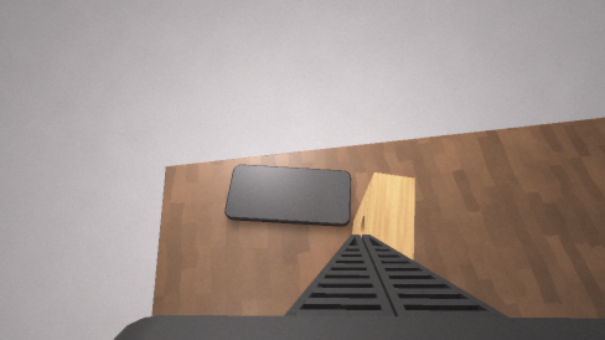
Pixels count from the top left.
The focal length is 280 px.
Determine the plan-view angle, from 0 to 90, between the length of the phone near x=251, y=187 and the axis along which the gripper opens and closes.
Approximately 3°
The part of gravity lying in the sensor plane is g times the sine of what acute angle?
Approximately 27°
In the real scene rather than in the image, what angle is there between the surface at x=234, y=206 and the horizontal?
Approximately 0°
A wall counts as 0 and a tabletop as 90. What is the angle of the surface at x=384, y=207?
Approximately 90°
